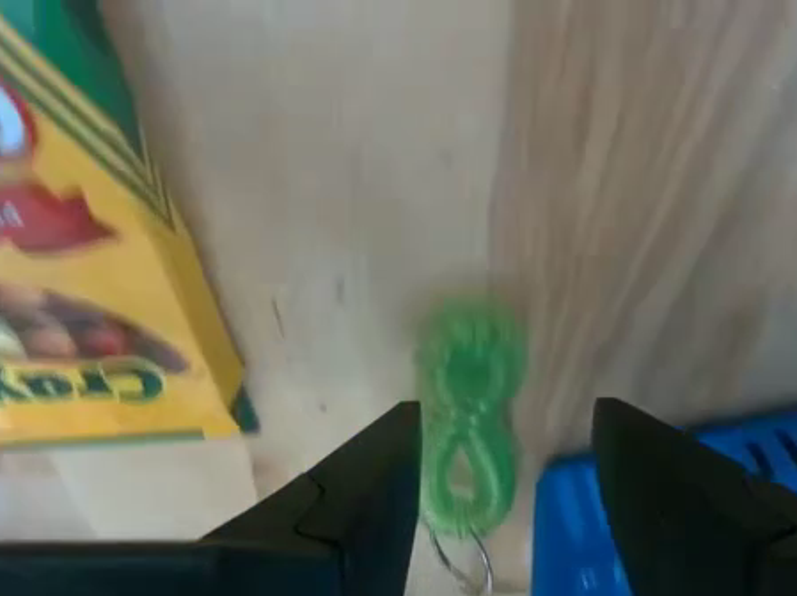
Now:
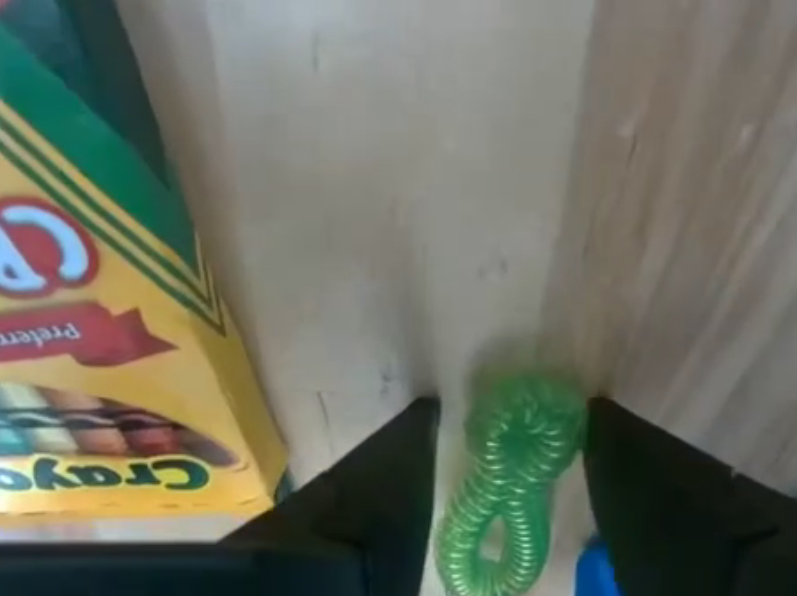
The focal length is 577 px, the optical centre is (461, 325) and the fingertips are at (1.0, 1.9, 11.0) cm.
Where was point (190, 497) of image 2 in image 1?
[146, 411]
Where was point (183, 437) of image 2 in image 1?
[134, 338]
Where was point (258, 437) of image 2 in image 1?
[213, 342]
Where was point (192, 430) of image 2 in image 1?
[143, 330]
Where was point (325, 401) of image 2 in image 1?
[280, 312]
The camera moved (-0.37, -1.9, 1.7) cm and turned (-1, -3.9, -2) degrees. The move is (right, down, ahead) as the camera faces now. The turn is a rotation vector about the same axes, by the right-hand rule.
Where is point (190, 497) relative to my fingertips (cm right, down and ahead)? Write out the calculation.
Match in image 1: (146, 411)
Lens distortion: small
With the camera's turn undone = (146, 411) rotated by (1, 3.9, 2) degrees = (193, 388)
Shift in y = 388 - 497 = -109 px
Pixels from centre = 388 - 325 = 63 px
Depth = (focal length * move down - pixels from centre * move ahead) / shift = (577 * (-1.9) - 63 * 1.7) / (-109) = (-1096.3 - 107.1) / (-109) = -1203.4 / (-109) = 11.0 cm
Right of the camera = (x - centre x) * depth / focal length = (190 - 461) * 11.0 / 577 = -5.2 cm
Down from the camera = (y - centre y) * depth / focal length = (497 - 325) * 11.0 / 577 = 3.3 cm
From the fingertips = (right, down, depth) - fingertips = (-5.2, 3.3, 11.0) - (1.0, 1.9, 11.0) = (-6.2, 1.4, 0.0) cm
Between the fingers? no
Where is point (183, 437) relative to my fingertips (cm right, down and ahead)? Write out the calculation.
Match in image 1: (134, 338)
Lens distortion: small
With the camera's turn undone = (134, 338) rotated by (1, 3.9, 2) degrees = (184, 317)
Shift in y = 317 - 437 = -120 px
Pixels from centre = 317 - 325 = -8 px
Depth = (focal length * move down - pixels from centre * move ahead) / shift = (577 * (-1.9) - (-8) * 1.7) / (-120) = (-1096.3 - (-13.6)) / (-120) = -1082.7 / (-120) = 9.0 cm
Right of the camera = (x - centre x) * depth / focal length = (183 - 461) * 9.0 / 577 = -4.3 cm
Down from the camera = (y - centre y) * depth / focal length = (437 - 325) * 9.0 / 577 = 1.7 cm
From the fingertips = (right, down, depth) - fingertips = (-4.3, 1.7, 9.0) - (1.0, 1.9, 11.0) = (-5.3, -0.2, -2.0) cm
Between the fingers? no
